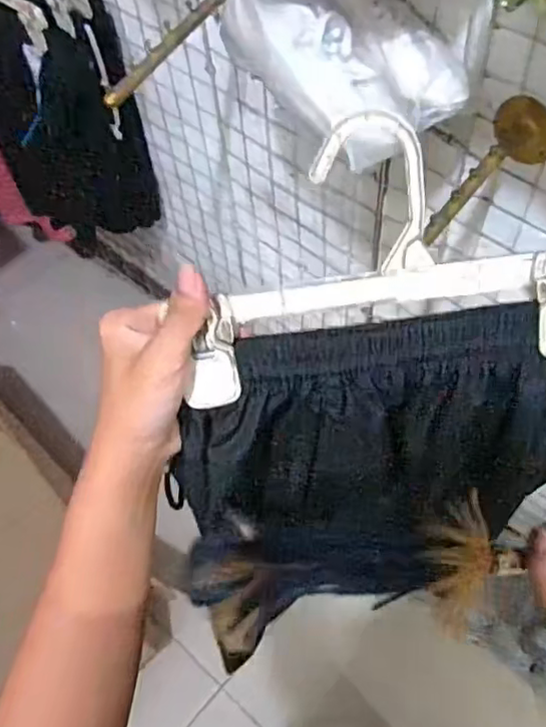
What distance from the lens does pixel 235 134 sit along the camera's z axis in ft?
3.37

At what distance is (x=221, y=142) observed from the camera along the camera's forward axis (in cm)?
106.8

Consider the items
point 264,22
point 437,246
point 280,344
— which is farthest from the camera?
point 437,246

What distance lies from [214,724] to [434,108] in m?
1.16

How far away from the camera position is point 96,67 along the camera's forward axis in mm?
1019

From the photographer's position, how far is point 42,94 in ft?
3.57

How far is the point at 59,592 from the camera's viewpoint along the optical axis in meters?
0.35

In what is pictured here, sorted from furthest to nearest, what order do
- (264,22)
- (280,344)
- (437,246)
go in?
1. (437,246)
2. (264,22)
3. (280,344)

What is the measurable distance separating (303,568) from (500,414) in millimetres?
169

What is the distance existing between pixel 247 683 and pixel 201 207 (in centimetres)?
95.7

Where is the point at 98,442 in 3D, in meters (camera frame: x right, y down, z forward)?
(-0.088, 0.042, 0.344)

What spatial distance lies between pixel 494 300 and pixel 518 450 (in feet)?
0.40

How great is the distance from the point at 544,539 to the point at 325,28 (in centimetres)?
47.8

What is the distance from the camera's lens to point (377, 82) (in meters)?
0.55

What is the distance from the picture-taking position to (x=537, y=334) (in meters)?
0.33

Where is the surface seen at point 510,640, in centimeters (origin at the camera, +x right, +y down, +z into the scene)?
(48.7, 55.7, 114.9)

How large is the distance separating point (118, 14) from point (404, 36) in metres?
0.64

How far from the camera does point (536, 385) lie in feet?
1.14

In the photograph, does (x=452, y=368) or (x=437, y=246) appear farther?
(x=437, y=246)

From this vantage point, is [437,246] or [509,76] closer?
[509,76]

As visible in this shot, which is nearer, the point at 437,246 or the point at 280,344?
the point at 280,344

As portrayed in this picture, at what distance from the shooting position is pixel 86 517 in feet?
1.14

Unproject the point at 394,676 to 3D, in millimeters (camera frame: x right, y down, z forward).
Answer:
(262, 645, 1217)
